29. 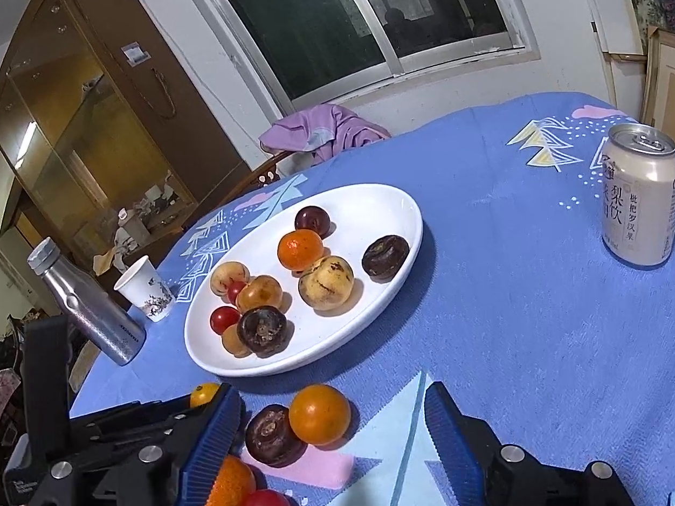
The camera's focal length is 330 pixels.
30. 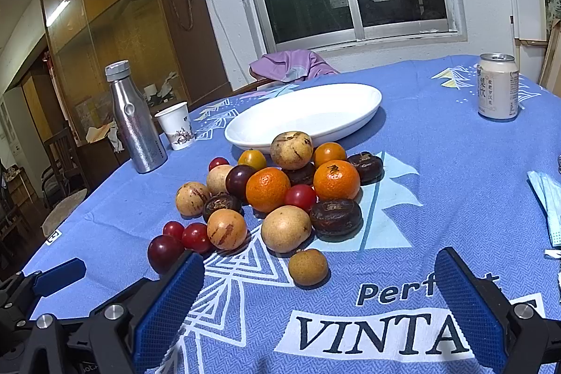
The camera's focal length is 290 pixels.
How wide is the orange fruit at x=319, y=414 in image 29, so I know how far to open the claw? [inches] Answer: 1.5
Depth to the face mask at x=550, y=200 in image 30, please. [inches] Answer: 7.2
